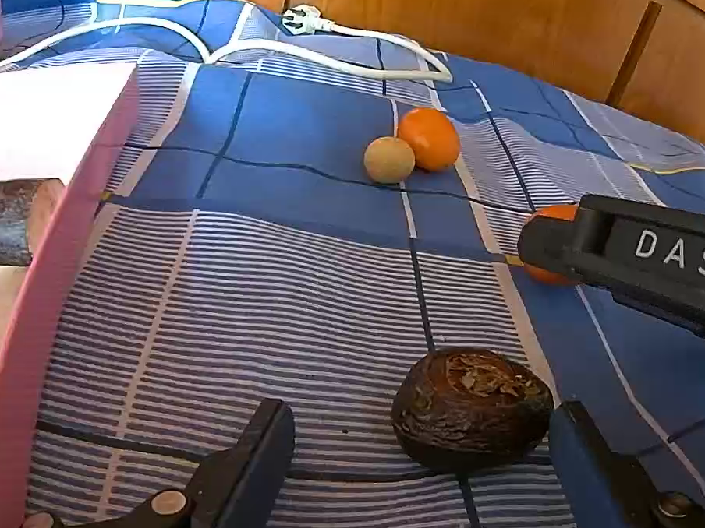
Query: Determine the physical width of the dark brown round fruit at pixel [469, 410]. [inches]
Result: 1.5 inches.
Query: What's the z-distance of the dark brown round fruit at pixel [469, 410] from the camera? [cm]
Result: 11.6 centimeters.
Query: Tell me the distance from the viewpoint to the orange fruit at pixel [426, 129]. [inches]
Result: 10.0 inches.
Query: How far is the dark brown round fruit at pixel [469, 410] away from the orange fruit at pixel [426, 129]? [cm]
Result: 17.9 centimeters.
